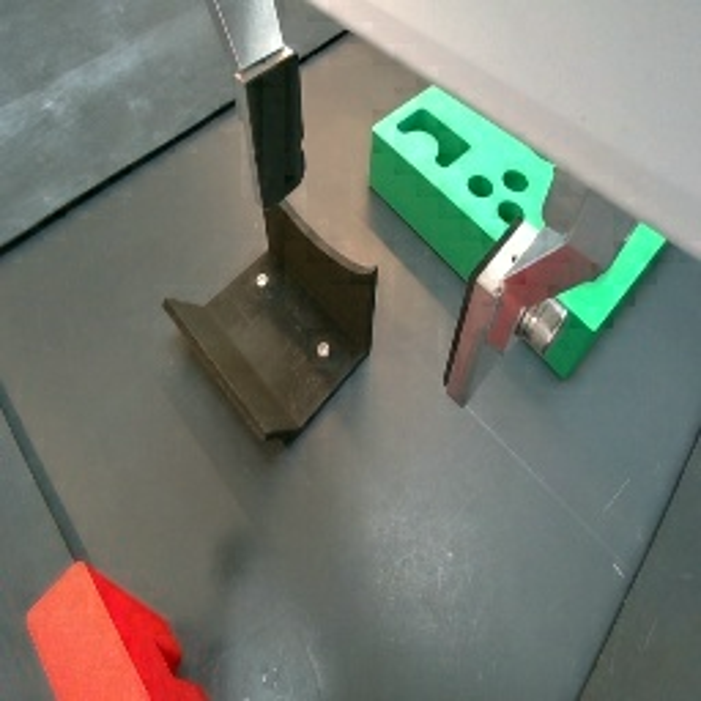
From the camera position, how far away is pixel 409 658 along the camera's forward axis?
25.3 centimetres

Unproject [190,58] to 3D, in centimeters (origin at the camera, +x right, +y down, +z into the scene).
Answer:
(-16.6, -23.9, 46.2)

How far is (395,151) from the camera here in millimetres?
380

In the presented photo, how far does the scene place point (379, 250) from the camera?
39.4 cm

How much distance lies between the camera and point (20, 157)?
39.3 centimetres

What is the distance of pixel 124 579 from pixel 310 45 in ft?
1.589

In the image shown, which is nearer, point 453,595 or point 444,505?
point 453,595

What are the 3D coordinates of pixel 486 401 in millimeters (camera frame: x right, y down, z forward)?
(110, 29, 327)

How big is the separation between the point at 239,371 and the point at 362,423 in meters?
0.095

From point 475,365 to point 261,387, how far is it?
21.6 centimetres

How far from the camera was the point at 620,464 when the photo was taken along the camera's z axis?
12.01 inches

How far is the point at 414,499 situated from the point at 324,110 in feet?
1.143

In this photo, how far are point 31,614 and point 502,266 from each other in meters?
0.202

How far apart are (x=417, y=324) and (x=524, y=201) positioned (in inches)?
4.58

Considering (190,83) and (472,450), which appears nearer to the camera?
(472,450)

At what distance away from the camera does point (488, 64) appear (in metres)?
0.072

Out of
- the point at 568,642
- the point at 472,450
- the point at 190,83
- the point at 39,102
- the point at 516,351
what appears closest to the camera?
the point at 568,642

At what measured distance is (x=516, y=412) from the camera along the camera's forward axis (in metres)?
0.323

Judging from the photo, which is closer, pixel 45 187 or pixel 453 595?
pixel 453 595

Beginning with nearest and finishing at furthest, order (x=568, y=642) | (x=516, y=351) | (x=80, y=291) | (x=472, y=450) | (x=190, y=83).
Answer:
(x=568, y=642) → (x=472, y=450) → (x=516, y=351) → (x=80, y=291) → (x=190, y=83)

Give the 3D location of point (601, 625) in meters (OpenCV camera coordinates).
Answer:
(0.159, 0.127, 0.261)

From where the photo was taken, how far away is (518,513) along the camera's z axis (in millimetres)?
290

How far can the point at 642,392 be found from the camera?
1.082 feet
